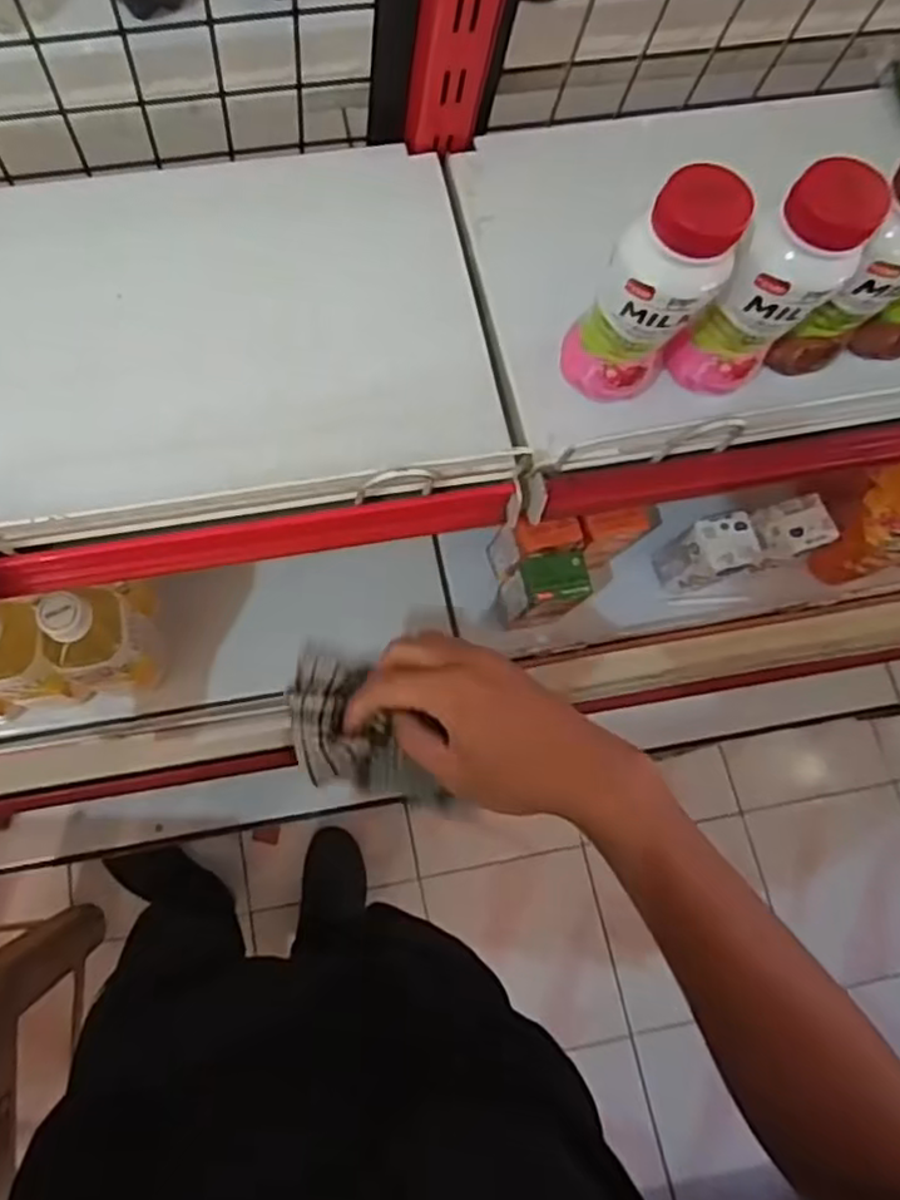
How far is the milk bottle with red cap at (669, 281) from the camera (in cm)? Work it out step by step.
Edge pixels: (737, 172), (577, 392)
True size ≈ 13.7 cm
Apparent size = √((737 − 577)² + (392 − 172)²) = 272 px
Focal length ≈ 770 px
Depth = focal length × true size / apparent size = 770 × 13.7 / 272 = 38.8 cm
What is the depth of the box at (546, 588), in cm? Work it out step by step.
Edge pixels: (498, 599), (591, 574)
True size ≈ 8.2 cm
Apparent size = √((591 − 498)² + (599 − 574)²) = 96 px
Depth = focal length × true size / apparent size = 770 × 8.2 / 96 = 65.8 cm
